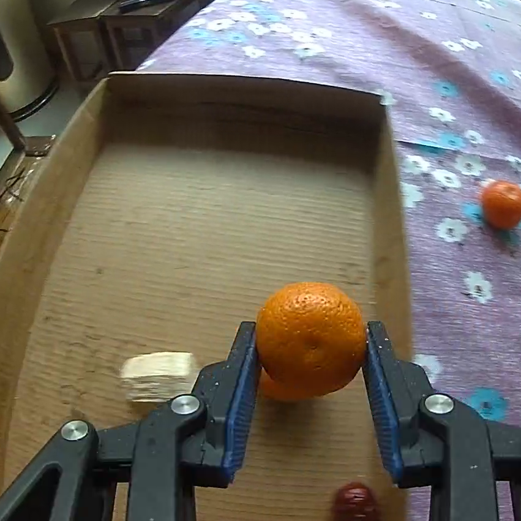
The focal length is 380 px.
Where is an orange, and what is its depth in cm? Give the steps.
Location: (311, 339)
Edge pixels: (256, 339), (365, 339)
Apparent size = 365 - 256 = 109 px
True size ≈ 3.2 cm
Distance = focal length × true size / apparent size = 380 × 3.2 / 109 = 11.2 cm
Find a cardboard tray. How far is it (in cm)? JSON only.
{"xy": [179, 198], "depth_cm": 22.2}
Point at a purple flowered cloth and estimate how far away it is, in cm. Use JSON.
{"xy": [509, 328], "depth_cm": 20.1}
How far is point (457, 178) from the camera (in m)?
0.261
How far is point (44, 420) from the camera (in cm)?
14.1
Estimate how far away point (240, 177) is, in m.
0.235
